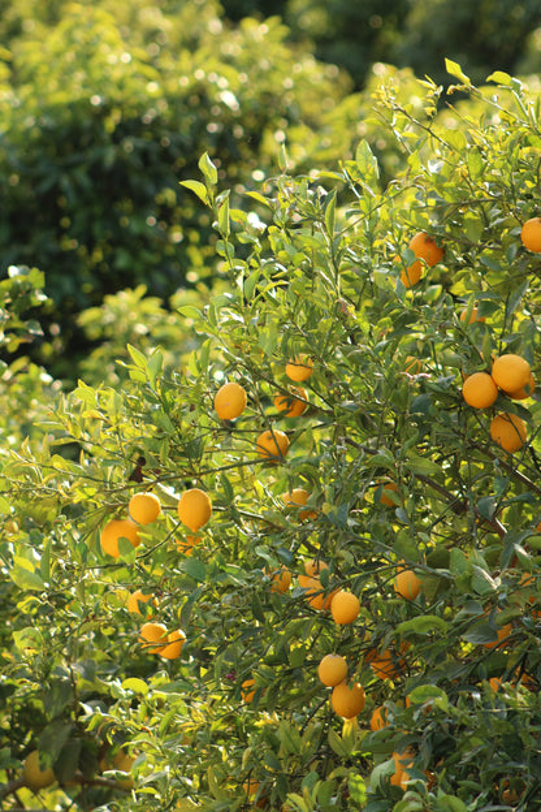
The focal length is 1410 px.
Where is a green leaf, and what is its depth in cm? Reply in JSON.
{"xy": [423, 625], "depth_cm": 257.5}
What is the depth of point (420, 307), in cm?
293.2
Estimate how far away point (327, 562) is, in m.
2.90
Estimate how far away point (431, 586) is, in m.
2.72
